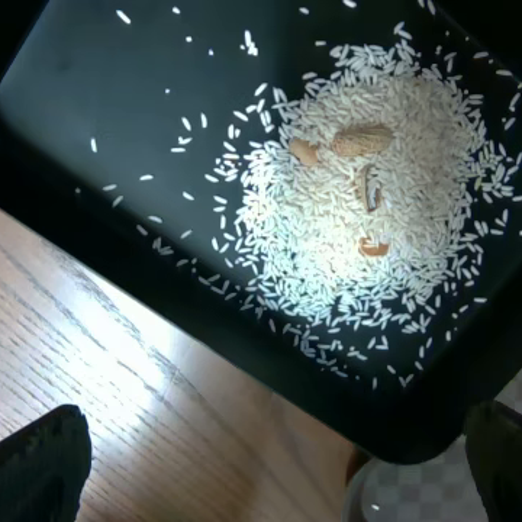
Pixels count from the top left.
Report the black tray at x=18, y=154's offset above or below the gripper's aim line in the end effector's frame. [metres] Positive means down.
-0.022

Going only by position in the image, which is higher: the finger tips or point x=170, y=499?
the finger tips

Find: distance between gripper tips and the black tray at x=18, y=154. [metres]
0.188

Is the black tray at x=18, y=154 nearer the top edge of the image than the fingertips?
yes

